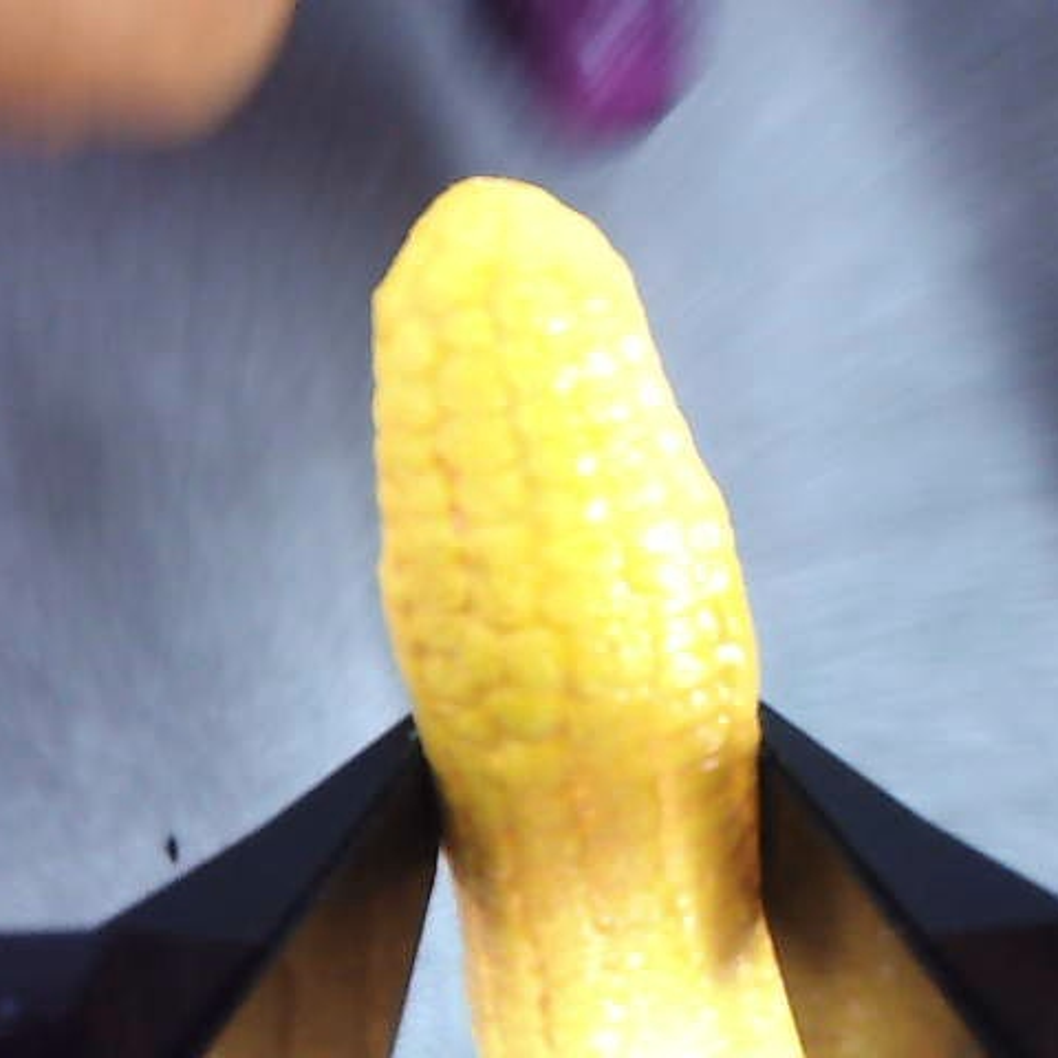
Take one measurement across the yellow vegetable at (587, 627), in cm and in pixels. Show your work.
Actual span ≈ 3.8 cm
Endpoints: (400, 665), (746, 596)
Span in the image = sqrt((746 - 400)^2 + (665 - 596)^2) = 353 px
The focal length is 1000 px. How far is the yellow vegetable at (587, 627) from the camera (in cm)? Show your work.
Depth = focal length * actual span / span in the image = 1000 * 3.8 / 353 = 10.8 cm
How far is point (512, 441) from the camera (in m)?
0.100
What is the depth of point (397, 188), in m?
0.193
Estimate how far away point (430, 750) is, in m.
0.109
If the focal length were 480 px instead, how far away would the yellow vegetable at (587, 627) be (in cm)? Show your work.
Depth = focal length * actual span / span in the image = 480 * 3.8 / 353 = 5.2 cm
